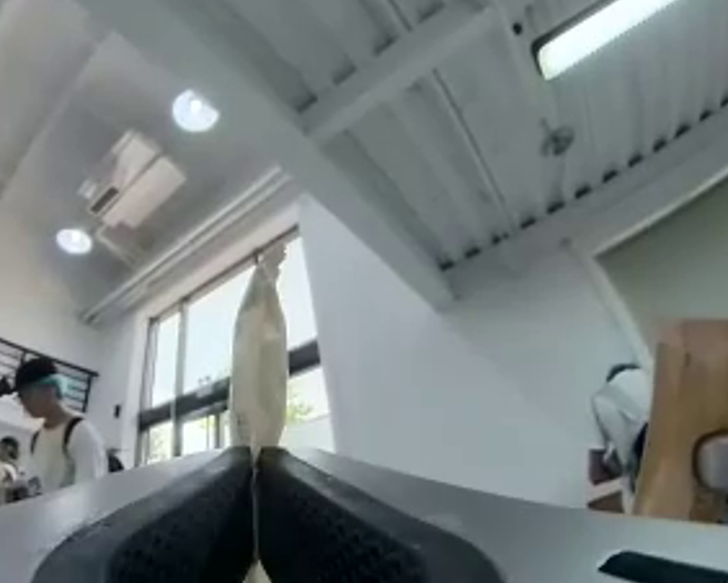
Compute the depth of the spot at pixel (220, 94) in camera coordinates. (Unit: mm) 1302mm.
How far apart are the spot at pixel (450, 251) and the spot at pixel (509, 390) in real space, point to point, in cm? 107.5cm.
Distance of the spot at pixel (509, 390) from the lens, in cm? 275.6cm.
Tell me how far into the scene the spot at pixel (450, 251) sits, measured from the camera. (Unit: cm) 303.3cm.
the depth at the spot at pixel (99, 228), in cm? 470.9cm.
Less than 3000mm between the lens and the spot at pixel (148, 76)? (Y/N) N.
